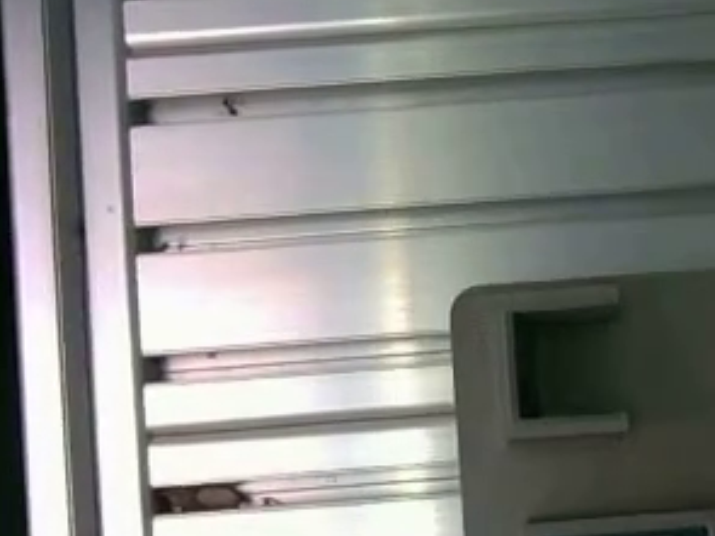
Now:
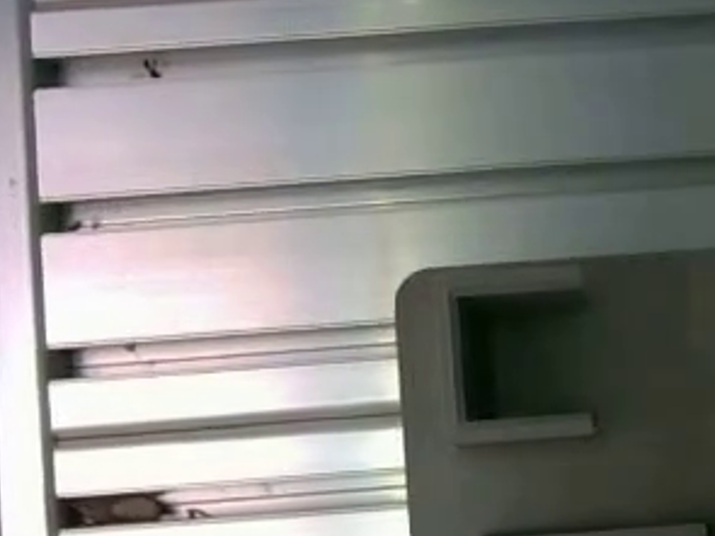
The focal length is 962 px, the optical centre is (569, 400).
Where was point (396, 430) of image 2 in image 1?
[449, 428]
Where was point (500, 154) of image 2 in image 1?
[541, 183]
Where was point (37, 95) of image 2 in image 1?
[132, 132]
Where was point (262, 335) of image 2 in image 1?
[328, 344]
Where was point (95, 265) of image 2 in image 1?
[182, 282]
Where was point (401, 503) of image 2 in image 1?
[454, 491]
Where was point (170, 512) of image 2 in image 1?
[248, 500]
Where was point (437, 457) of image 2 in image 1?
[490, 450]
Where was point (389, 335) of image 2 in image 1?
[439, 344]
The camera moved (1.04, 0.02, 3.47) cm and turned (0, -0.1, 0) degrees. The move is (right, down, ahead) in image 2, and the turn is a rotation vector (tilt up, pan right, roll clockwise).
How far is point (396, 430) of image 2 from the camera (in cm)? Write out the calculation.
In image 1: (449, 428)
Lens distortion: small
With the camera's turn undone = (449, 428) rotated by (0, 0.1, 0) degrees = (451, 428)
Shift in x = 451 - 396 = 55 px
Pixels from centre = 451 - 569 = -118 px
Depth = (focal length × move right - pixels from centre × move ahead) / shift = (962 × 1.04 - (-118) × 3.47) / 55 = (1000.48 - (-409.46)) / 55 = 1409.94 / 55 = 25.6 cm
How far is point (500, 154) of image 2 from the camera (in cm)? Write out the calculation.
In image 1: (541, 183)
Lens distortion: small
With the camera's turn undone = (541, 183) rotated by (0, 0.1, 0) degrees = (543, 183)
Shift in x = 543 - 500 = 43 px
Pixels from centre = 543 - 569 = -26 px
Depth = (focal length × move right - pixels from centre × move ahead) / shift = (962 × 1.04 - (-26) × 3.47) / 43 = (1000.48 - (-90.22)) / 43 = 1090.7 / 43 = 25.4 cm
